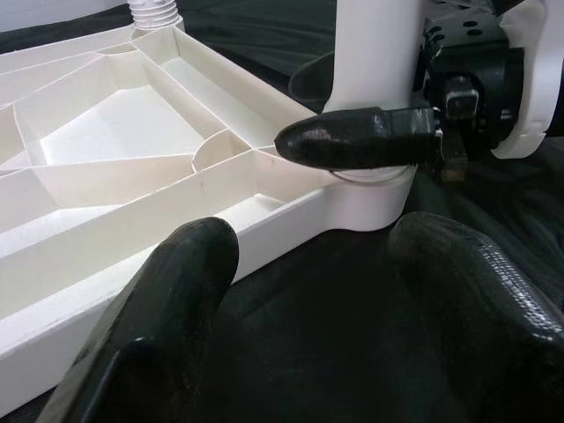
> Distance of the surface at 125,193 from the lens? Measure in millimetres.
215
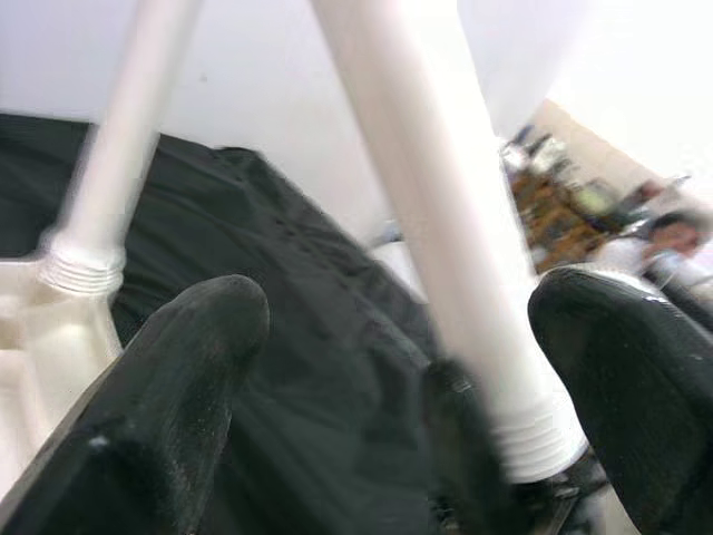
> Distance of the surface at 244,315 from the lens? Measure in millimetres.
87
